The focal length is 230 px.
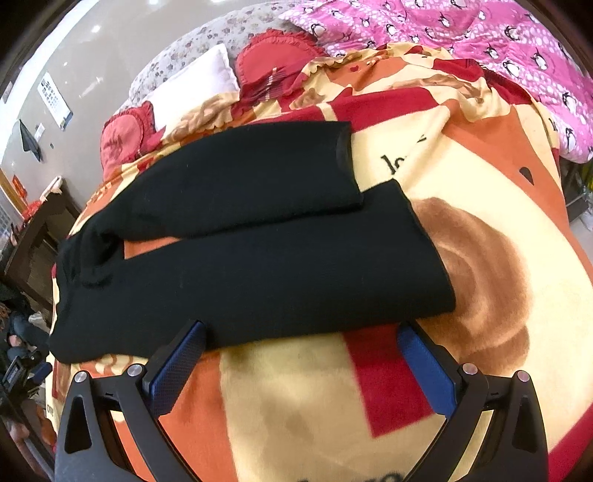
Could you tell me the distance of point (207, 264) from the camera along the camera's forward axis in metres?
0.16

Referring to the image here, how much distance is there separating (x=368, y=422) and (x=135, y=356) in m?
0.18

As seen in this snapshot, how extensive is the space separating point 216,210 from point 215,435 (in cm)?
17.3

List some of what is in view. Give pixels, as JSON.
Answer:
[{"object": "orange-and-cream fleece blanket", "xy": [500, 222]}]

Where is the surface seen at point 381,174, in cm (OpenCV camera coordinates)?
(6.8, -6.7, 17.7)

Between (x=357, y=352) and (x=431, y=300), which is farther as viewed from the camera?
(x=357, y=352)

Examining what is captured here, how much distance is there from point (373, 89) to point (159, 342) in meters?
0.52

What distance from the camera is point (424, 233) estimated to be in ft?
0.35

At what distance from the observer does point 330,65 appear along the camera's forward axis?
501 mm

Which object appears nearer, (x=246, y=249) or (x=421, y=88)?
(x=246, y=249)

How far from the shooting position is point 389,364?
101 millimetres

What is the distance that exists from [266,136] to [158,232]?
0.491 ft

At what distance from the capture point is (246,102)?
552 mm

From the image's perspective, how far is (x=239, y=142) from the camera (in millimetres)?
196

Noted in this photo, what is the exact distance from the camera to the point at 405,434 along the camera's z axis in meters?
0.08

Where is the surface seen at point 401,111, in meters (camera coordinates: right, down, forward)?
(0.106, -0.150, 0.187)

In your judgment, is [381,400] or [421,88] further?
[421,88]

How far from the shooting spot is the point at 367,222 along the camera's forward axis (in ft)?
0.44
